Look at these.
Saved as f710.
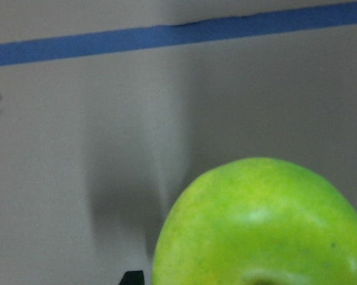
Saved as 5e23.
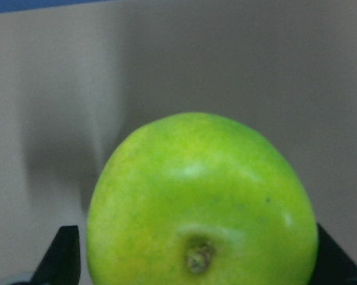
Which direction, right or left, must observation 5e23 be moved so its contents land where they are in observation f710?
right

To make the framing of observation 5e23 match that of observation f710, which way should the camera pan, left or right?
left

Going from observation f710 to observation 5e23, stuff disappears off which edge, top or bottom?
top

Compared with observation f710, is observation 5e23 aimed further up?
no

